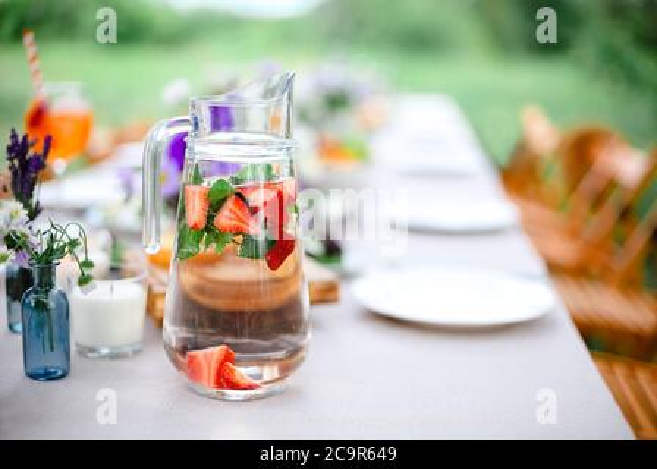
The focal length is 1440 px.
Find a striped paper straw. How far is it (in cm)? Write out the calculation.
Pixel: (34, 63)
Endpoints: (27, 30), (41, 98)
Span in the image = sqrt((41 - 27)**2 + (98 - 30)**2) = 69 px
Real span ~ 7.9 cm
Depth = focal length * real span / span in the image = 1440 * 7.9 / 69 = 164.9 cm
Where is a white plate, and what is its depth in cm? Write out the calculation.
Pixel: (453, 296)
Endpoints: (354, 290), (555, 301)
Span in the image = sqrt((555 - 354)**2 + (301 - 290)**2) = 201 px
Real span ~ 23.6 cm
Depth = focal length * real span / span in the image = 1440 * 23.6 / 201 = 169.1 cm
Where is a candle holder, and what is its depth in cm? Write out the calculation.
Pixel: (110, 312)
Endpoints: (91, 356), (134, 261)
Span in the image = sqrt((134 - 91)**2 + (356 - 261)**2) = 104 px
Real span ~ 10.6 cm
Depth = focal length * real span / span in the image = 1440 * 10.6 / 104 = 146.8 cm
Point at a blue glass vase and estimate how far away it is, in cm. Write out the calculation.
Pixel: (46, 327)
Endpoints: (44, 266), (47, 378)
Span in the image = sqrt((47 - 44)**2 + (378 - 266)**2) = 112 px
Real span ~ 10.9 cm
Depth = focal length * real span / span in the image = 1440 * 10.9 / 112 = 140.1 cm
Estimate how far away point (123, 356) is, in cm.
146.5
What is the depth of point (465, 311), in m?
1.632
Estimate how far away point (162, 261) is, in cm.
167.7
